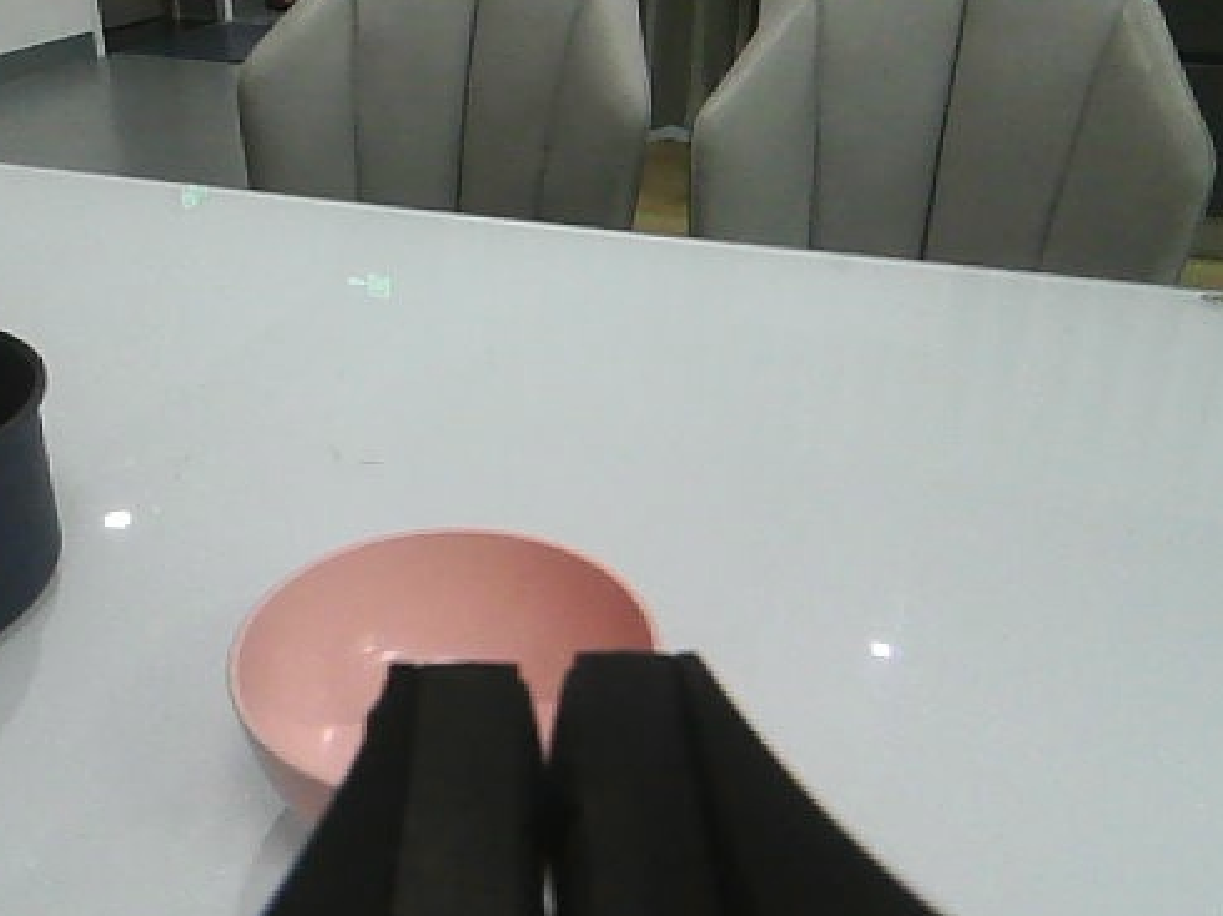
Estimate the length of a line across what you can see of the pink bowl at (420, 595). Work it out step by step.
True size ≈ 13.5 cm
Opposite edges: (241, 715), (623, 582)
Size in the image = √((623 - 241)² + (715 - 582)²) = 404 px
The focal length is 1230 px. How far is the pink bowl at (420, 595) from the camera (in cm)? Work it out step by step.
Depth = focal length · true size / size in the image = 1230 · 13.5 / 404 = 41.1 cm
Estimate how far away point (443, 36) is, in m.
1.420
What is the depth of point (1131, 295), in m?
0.831
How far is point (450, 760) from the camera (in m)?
0.094
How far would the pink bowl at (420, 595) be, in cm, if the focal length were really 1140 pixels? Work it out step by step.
Depth = focal length · true size / size in the image = 1140 · 13.5 / 404 = 38.1 cm
